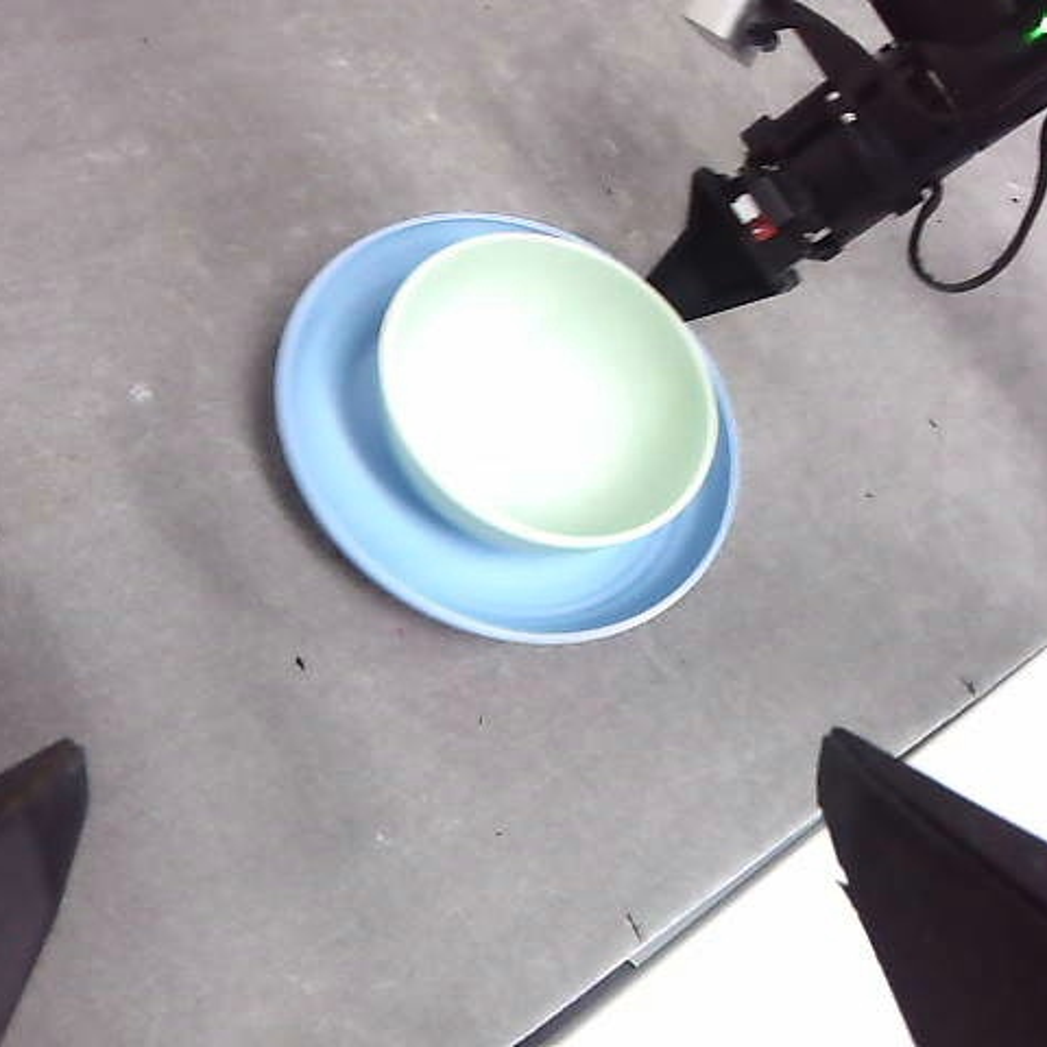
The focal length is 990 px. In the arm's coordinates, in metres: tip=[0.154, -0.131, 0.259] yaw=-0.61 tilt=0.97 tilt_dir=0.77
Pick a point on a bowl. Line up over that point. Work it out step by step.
Bowl: at (550, 382)
Where the gripper would land: (259, 1026)
Gap right in the picture ≈ 0.100 m
Gap up in the picture ≈ 0.259 m
Picture right, in the arm's axes = (cos(yaw), sin(yaw)) = (cos(-0.61), sin(-0.61)) = (0.820, -0.573)
Picture up, in the arm's axes = (-sin(yaw), cos(yaw)) = (0.573, 0.820)
Move = gap right * picture right + gap up * picture up = 0.100 * (0.820, -0.573) + 0.259 * (0.573, 0.820) = (0.230, 0.155) m
Goal = tip + move = (0.154, -0.131) + (0.230, 0.155) = (0.384, 0.024) m
Length of the move = sqrt(0.230^2 + 0.155^2) = 0.277 m
Lined up to begin with (within 0.02 m)? 0.277 >= 0.02, so no
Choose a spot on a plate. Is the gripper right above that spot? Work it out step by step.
Plate: at (343, 437)
Where the gripper would land: (259, 1026)
Gap right in the picture ≈ 0.008 m
Gap up in the picture ≈ 0.210 m
Picture right, in the arm's axes = (cos(yaw), sin(yaw)) = (cos(-0.61), sin(-0.61)) = (0.820, -0.573)
Picture up, in the arm's axes = (-sin(yaw), cos(yaw)) = (0.573, 0.820)
Move = gap right * picture right + gap up * picture up = 0.008 * (0.820, -0.573) + 0.210 * (0.573, 0.820) = (0.127, 0.168) m
Goal = tip + move = (0.154, -0.131) + (0.127, 0.168) = (0.281, 0.037) m
Length of the move = sqrt(0.127^2 + 0.168^2) = 0.211 m
Lined up (within 0.02 m)? 0.211 >= 0.02, so no
